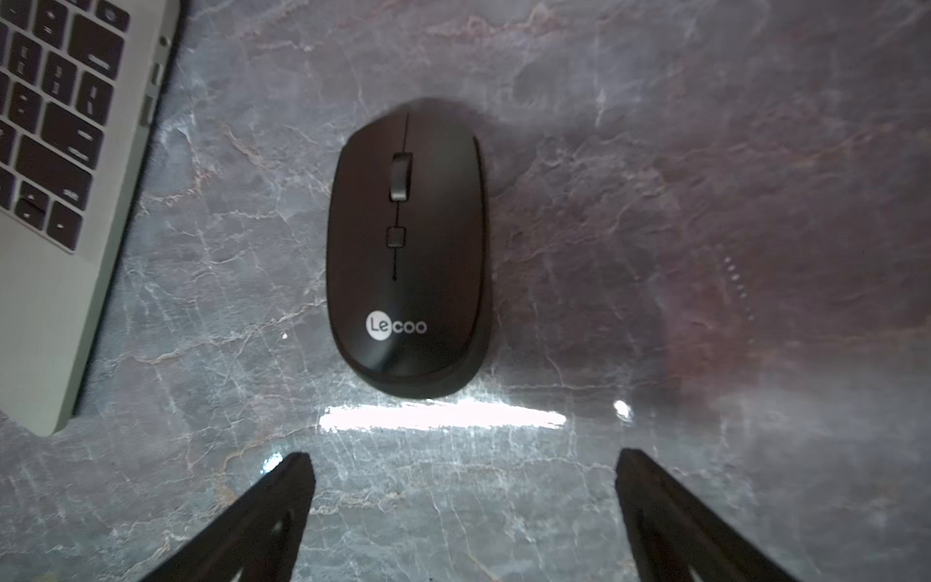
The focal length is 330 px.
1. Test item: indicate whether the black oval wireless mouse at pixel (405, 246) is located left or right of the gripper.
left
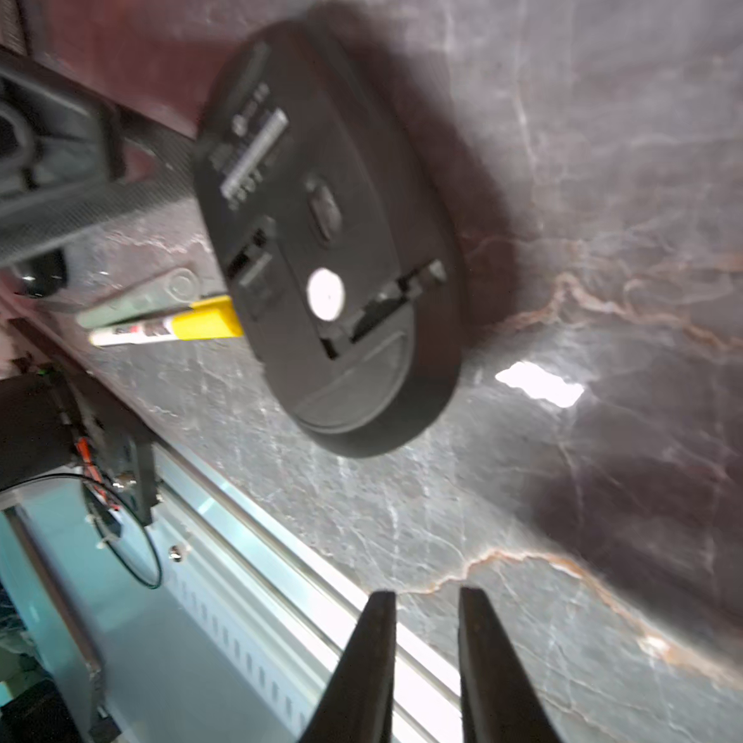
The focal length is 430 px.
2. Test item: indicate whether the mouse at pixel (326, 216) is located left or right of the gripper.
left
